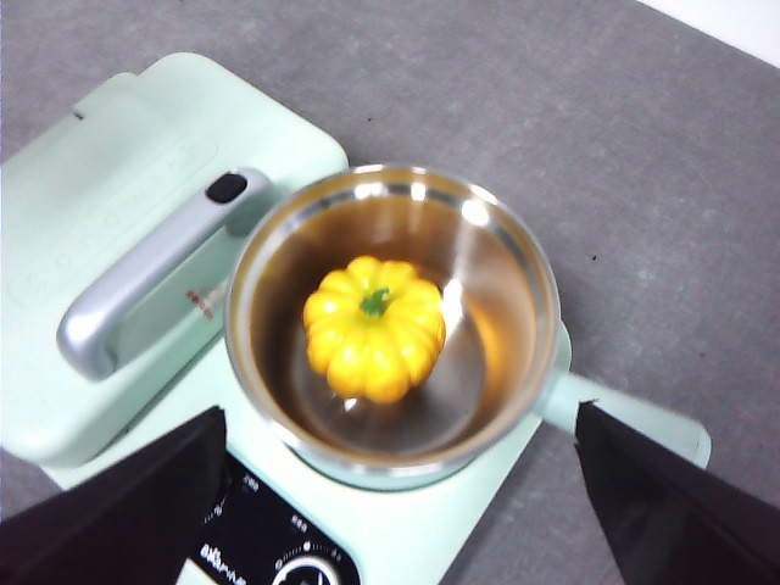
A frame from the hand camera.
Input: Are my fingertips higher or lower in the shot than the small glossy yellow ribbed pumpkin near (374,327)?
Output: In the shot, the fingertips appear lower than the small glossy yellow ribbed pumpkin near (374,327).
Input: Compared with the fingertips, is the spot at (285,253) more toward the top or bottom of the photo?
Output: The spot at (285,253) is closer to the top edge than the fingertips.
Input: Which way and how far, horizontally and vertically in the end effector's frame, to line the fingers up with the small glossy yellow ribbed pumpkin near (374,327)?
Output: Move the gripper 1.4 centimetres left and 5.0 centimetres down.
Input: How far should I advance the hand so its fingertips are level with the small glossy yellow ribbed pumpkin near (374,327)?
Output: Still 15.8 centimetres.
